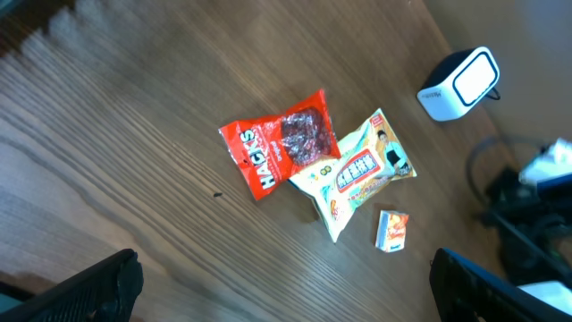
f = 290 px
In reality, the small white box-shaped scanner is 101 mm wide.
The estimated depth of the small white box-shaped scanner from the camera is 519 mm.
